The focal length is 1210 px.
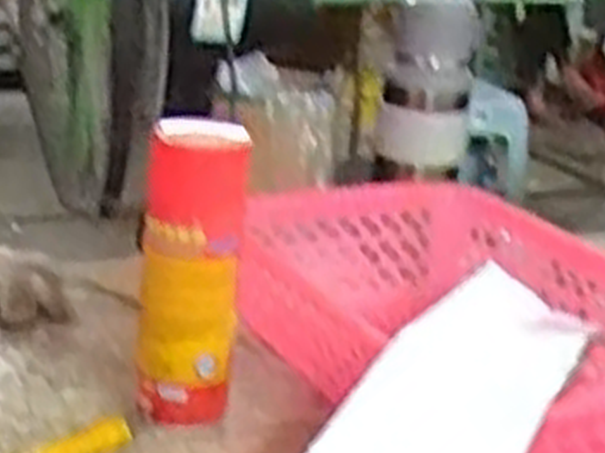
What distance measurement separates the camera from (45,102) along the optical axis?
1129 millimetres

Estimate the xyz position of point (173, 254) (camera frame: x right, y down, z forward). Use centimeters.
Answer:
(-7.9, 1.7, 73.9)

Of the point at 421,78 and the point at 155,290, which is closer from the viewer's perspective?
the point at 155,290

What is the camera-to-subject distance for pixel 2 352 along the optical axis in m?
0.864

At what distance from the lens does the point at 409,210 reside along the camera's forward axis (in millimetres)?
1032

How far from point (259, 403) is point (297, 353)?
0.116m

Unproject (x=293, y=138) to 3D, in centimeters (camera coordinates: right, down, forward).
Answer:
(-2.2, -20.9, 291.0)

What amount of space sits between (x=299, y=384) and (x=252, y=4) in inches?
15.41

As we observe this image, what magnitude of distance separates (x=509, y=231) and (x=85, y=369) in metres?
0.381

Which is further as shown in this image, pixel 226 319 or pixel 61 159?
pixel 61 159

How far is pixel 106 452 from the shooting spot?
0.739 m

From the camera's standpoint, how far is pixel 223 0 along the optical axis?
1104 mm

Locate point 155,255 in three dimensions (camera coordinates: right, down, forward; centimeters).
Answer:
(-9.0, 1.8, 73.7)

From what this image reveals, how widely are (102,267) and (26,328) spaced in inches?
4.49

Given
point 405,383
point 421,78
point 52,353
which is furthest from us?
point 421,78

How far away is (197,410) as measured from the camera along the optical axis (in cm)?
78.2

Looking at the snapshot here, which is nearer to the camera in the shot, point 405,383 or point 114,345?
point 405,383

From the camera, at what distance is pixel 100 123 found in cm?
107.1

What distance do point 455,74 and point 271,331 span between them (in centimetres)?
31.1

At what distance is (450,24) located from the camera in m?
1.075

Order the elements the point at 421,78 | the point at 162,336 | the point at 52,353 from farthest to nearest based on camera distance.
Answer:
the point at 421,78 > the point at 52,353 > the point at 162,336

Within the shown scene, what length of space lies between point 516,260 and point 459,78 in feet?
0.598

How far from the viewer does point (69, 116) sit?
1.092 metres
